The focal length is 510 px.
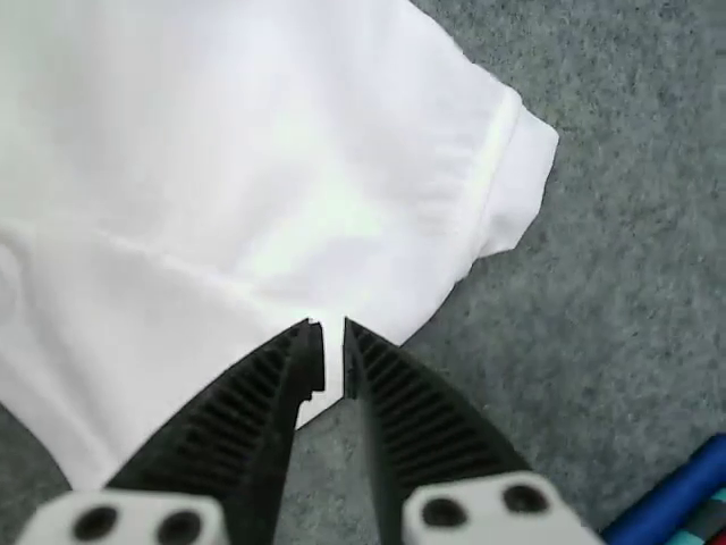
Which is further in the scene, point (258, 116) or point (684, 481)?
point (684, 481)

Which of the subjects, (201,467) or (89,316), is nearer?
(201,467)

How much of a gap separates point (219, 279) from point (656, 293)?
19.4cm

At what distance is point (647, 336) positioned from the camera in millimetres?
238

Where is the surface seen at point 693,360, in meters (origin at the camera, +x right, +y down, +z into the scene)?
(0.159, 0.045, 0.244)

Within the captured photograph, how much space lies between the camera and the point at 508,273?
221mm

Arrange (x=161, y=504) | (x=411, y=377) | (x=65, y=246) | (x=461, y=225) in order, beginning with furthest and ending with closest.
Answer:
(x=461, y=225) > (x=65, y=246) > (x=411, y=377) > (x=161, y=504)

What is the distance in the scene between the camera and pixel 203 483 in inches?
3.19

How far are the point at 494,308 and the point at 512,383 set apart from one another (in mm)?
34

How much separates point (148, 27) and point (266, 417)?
0.509 ft

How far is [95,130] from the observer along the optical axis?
0.18m

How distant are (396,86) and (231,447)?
159 millimetres

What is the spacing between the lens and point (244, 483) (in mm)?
81

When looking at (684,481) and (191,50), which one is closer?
(191,50)

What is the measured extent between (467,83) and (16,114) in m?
0.17

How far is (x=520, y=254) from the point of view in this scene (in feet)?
0.73

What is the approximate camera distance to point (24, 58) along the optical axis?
178 millimetres

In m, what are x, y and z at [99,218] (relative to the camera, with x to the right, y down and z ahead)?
(-0.093, -0.017, 0.186)

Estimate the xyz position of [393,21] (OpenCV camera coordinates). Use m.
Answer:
(0.014, -0.096, 0.203)

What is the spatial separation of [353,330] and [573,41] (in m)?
0.17

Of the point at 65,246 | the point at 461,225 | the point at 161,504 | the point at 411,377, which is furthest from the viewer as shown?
the point at 461,225

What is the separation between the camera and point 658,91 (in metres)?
0.23

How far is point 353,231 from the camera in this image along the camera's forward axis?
205mm
